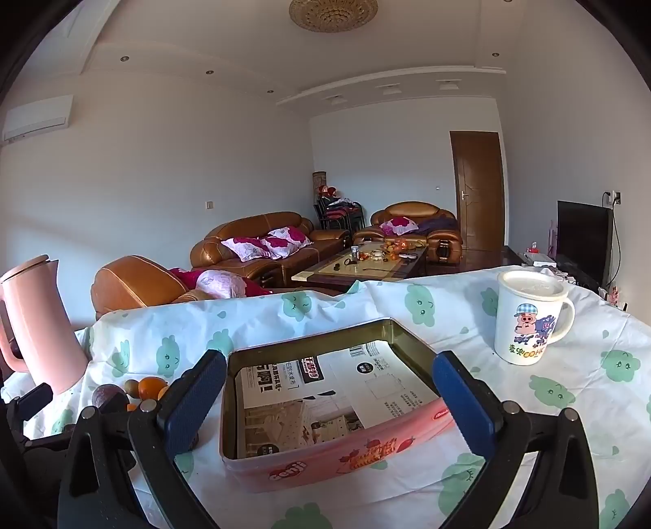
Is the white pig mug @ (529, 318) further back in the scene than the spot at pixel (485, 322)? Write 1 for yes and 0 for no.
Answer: 0
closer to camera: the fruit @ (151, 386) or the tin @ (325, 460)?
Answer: It's the tin.
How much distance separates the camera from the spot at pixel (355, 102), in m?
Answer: Roughly 3.694m from the viewpoint.
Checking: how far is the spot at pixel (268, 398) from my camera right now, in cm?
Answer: The camera is 24.2cm from the spot at pixel (268, 398).
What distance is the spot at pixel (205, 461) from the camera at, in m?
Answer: Looks like 0.157m.
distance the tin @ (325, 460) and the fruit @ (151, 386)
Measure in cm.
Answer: Around 22.0cm, point to point.
